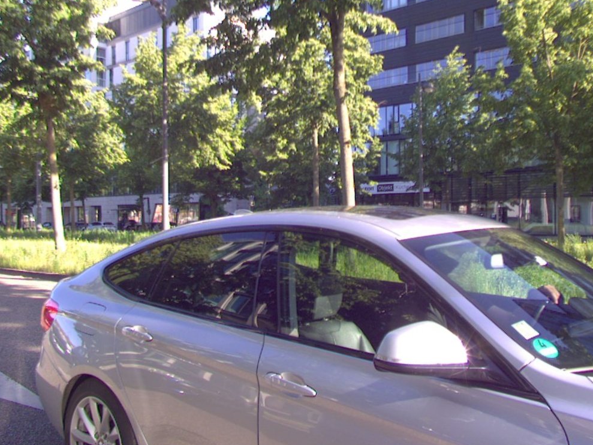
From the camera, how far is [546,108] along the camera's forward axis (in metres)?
18.2

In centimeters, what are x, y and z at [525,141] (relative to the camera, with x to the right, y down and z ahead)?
(709, -244, 1843)

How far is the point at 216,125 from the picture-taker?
99.7 feet

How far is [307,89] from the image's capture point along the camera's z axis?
77.3ft

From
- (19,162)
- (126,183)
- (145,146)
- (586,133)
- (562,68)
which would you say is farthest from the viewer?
(126,183)

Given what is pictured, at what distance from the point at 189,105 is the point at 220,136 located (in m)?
2.97

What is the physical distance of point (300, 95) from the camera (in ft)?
81.9

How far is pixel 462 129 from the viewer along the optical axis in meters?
33.2

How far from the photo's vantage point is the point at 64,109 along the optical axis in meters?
16.2

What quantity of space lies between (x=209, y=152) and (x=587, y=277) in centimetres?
3127

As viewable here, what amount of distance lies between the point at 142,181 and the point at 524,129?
3883 centimetres

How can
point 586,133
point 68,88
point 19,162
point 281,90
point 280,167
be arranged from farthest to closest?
point 19,162
point 280,167
point 586,133
point 281,90
point 68,88

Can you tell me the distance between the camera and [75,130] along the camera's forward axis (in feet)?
124

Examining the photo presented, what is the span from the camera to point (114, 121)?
31703mm

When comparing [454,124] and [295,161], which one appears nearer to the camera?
[454,124]

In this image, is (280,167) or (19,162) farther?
(19,162)

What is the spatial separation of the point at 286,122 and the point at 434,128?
991 cm

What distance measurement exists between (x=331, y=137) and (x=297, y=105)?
268cm

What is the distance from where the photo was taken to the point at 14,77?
1608 centimetres

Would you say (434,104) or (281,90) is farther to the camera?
(434,104)

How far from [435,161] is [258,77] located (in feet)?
73.9

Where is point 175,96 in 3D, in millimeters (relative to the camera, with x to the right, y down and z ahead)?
(-6273, -6352, 30917)

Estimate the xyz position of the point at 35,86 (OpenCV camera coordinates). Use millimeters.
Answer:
(-6995, -3539, 15949)
